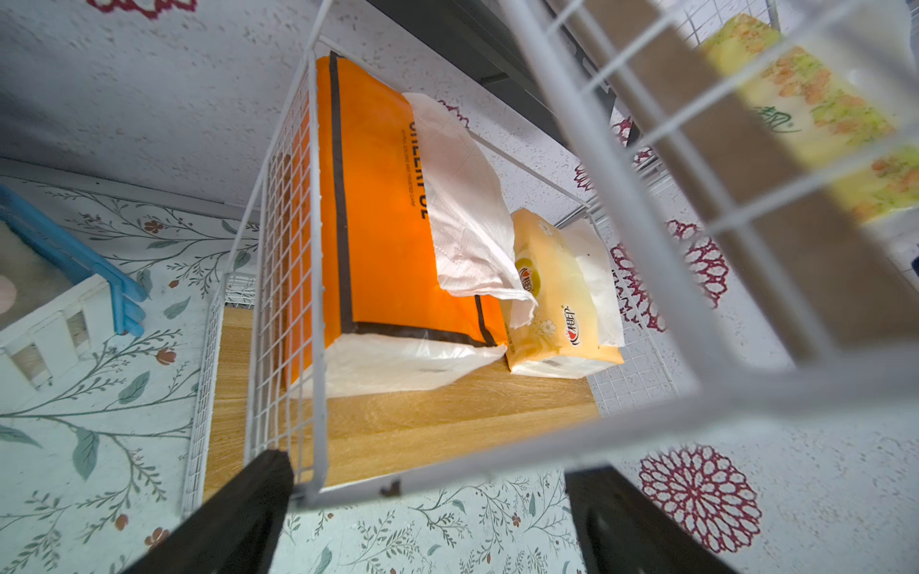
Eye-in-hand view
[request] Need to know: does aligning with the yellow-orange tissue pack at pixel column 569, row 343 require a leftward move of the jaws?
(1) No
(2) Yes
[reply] 1
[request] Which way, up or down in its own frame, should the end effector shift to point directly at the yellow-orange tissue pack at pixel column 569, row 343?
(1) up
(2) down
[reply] 2
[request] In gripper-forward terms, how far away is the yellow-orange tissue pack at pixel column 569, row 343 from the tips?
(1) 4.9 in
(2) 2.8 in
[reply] 1
